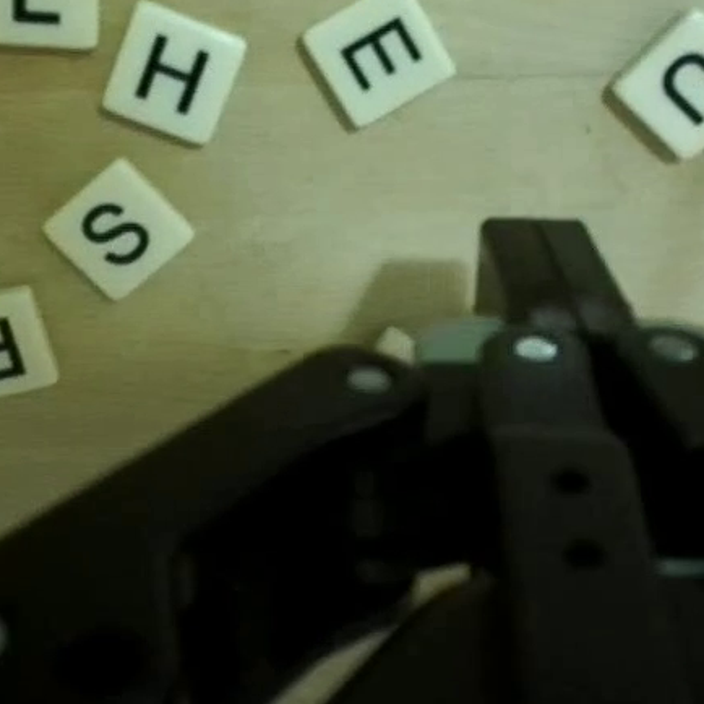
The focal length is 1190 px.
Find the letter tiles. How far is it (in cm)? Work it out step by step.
Pixel: (378, 52)
Opposite edges: (324, 86), (430, 23)
Size in the image = sqrt((430 - 324)^2 + (86 - 23)^2) = 123 px
Real size ≈ 2.0 cm
Depth = focal length * real size / size in the image = 1190 * 2.0 / 123 = 19.3 cm
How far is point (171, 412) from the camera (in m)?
0.215
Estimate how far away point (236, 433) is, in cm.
11.1
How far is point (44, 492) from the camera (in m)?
0.219
